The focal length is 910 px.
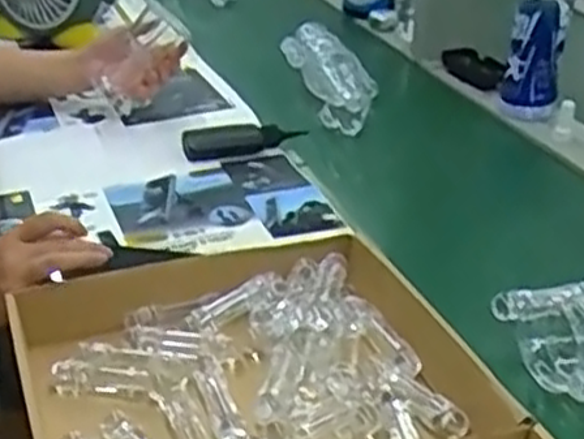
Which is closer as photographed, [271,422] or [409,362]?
[271,422]

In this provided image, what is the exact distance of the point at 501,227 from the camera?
131.5cm

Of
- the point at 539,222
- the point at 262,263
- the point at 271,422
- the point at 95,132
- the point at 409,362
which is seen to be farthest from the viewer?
the point at 539,222

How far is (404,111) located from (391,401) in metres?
0.866

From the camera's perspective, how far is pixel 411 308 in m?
0.733

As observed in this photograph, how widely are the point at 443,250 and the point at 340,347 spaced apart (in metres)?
0.657

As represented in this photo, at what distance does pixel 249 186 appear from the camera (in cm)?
100.6

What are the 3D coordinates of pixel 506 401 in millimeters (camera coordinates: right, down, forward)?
(140, 120, 607)

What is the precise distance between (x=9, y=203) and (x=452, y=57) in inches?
28.36

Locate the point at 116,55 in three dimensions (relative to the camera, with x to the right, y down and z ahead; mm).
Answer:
(-221, -207, 1147)

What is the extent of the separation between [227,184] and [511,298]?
378 millimetres

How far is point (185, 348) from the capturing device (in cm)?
70.4

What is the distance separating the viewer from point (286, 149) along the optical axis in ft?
3.540

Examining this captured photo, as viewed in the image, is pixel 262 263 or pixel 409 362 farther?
pixel 262 263

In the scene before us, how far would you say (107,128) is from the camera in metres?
1.154

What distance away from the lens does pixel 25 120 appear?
118.4cm

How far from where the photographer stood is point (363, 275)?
77.3 cm

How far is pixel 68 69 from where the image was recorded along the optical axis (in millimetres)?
1270

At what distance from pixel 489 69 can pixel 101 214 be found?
0.700m

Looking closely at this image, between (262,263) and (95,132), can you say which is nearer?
(262,263)

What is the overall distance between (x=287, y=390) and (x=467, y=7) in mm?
871

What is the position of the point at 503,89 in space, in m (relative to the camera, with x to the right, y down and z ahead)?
(0.277, -0.171, 1.246)

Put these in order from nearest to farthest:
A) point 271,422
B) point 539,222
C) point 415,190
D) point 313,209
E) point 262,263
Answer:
point 271,422
point 262,263
point 313,209
point 539,222
point 415,190
